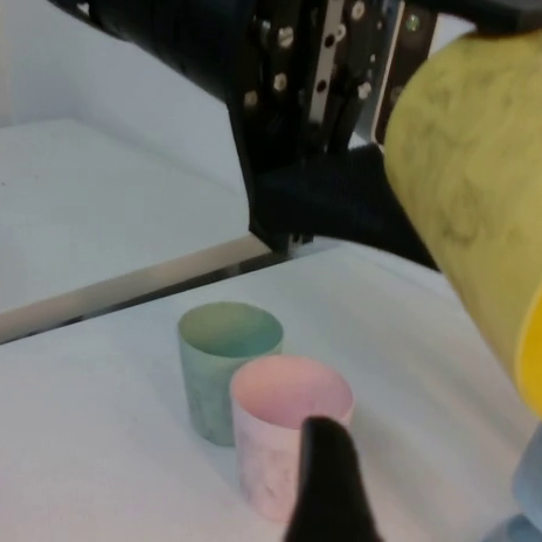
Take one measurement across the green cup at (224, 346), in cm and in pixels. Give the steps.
Actual size: about 9.2 cm
Edges: (190, 413), (246, 304)
Size in pixels = sqrt((246 - 190)^2 + (413 - 304)^2) = 123 px
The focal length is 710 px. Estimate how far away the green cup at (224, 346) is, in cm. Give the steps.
Depth = focal length * actual size / size in pixels = 710 * 9.2 / 123 = 53.1 cm
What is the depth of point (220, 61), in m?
0.244
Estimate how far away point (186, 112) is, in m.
1.038
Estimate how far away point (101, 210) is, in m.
0.947
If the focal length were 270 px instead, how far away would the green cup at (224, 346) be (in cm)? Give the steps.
Depth = focal length * actual size / size in pixels = 270 * 9.2 / 123 = 20.2 cm
